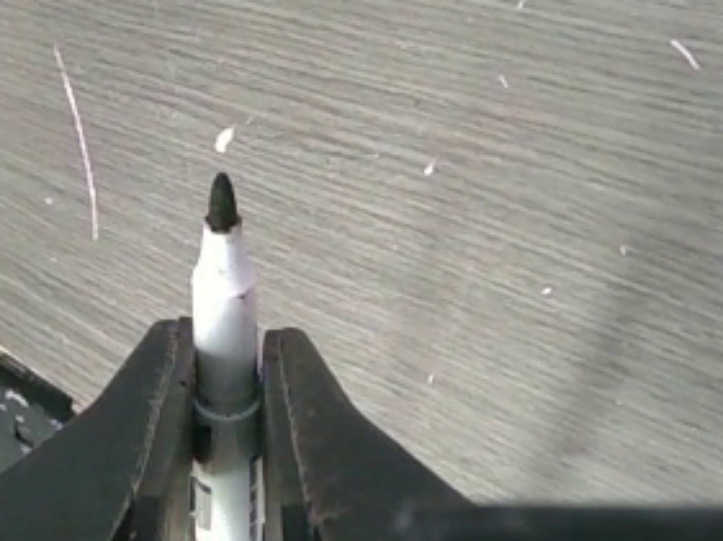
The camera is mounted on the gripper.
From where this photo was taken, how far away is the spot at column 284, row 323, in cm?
32.9 centimeters, roughly.

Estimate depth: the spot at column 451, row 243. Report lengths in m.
It's about 0.296 meters away.

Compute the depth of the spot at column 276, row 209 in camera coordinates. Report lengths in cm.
33.0 centimeters.

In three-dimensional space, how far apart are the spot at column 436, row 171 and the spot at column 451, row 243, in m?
I'd say 0.021 meters.

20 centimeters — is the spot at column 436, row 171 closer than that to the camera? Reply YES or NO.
NO

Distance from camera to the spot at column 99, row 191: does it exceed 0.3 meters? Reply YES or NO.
YES

